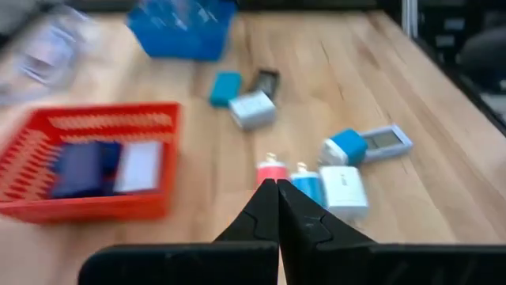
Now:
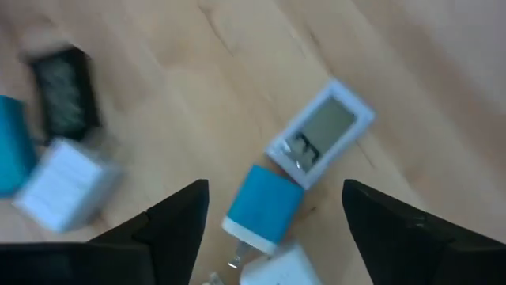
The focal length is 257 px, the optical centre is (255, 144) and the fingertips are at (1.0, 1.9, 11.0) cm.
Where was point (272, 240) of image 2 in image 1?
[347, 154]
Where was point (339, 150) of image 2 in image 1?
[389, 150]
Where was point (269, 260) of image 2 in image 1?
[340, 166]
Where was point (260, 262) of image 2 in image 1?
[334, 167]
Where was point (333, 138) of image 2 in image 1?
[387, 144]
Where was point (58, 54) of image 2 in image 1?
[271, 72]
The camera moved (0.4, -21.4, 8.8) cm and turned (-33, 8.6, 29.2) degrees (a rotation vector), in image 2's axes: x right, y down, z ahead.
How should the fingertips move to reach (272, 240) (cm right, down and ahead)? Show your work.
Match in image 1: (347, 154)
Lens distortion: small
With the camera's turn undone = (347, 154) rotated by (33, -8.6, -29.2) degrees = (271, -47)
Parallax in y = -47 - 240 = -287 px
Pixels from centre = -47 - 144 = -191 px
Depth = (focal length × move down - pixels from centre × move ahead) / parallax = (257 × (-21.4) - (-191) × 8.8) / (-287) = (-5499.8 - (-1680.8)) / (-287) = -3819 / (-287) = 13.3 cm
Right of the camera = (x - centre x) × depth / focal length = (272 - 255) × 13.3 / 257 = 0.9 cm
Down from the camera = (y - centre y) × depth / focal length = (240 - 144) × 13.3 / 257 = 5.0 cm
Offset = (right, down, depth) - fingertips = (0.9, 5.0, 13.3) - (1.0, 1.9, 11.0) = (-0.1, 3.1, 2.3) cm
Is that point where the fingertips would close? no
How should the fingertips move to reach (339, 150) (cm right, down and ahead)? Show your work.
Match in image 1: (389, 150)
Lens distortion: small
With the camera's turn undone = (389, 150) rotated by (33, -8.6, -29.2) degrees = (312, -78)
Parallax in y = -78 - 150 = -228 px
Pixels from centre = -78 - 144 = -222 px
Depth = (focal length × move down - pixels from centre × move ahead) / parallax = (257 × (-21.4) - (-222) × 8.8) / (-228) = (-5499.8 - (-1953.6)) / (-228) = -3546.2 / (-228) = 15.6 cm
Right of the camera = (x - centre x) × depth / focal length = (339 - 255) × 15.6 / 257 = 5.1 cm
Down from the camera = (y - centre y) × depth / focal length = (150 - 144) × 15.6 / 257 = 0.4 cm
Offset = (right, down, depth) - fingertips = (5.1, 0.4, 15.6) - (1.0, 1.9, 11.0) = (4.1, -1.5, 4.6) cm
Is that point where the fingertips would close? no
